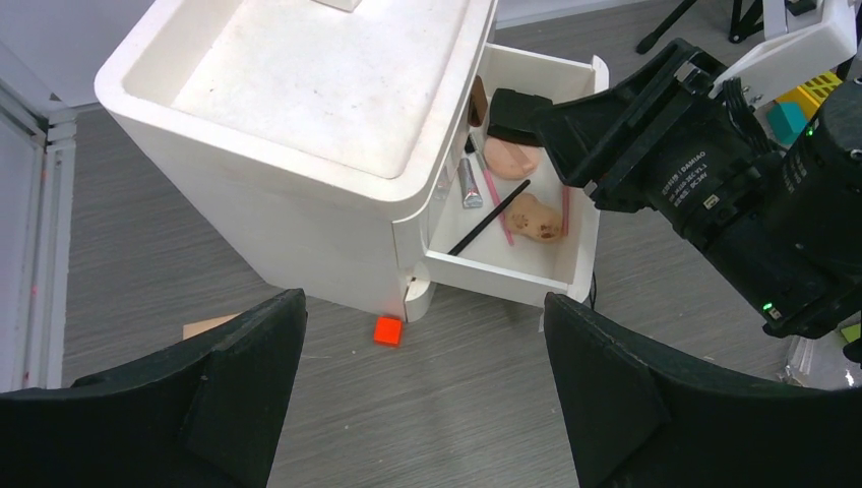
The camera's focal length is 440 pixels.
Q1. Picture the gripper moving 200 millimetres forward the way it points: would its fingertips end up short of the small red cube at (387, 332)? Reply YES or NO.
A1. NO

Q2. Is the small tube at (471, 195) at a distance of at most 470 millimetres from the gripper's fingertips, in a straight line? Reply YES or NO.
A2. YES

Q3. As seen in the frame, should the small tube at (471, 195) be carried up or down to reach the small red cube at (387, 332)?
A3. down

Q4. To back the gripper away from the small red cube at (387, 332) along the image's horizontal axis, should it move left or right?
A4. right

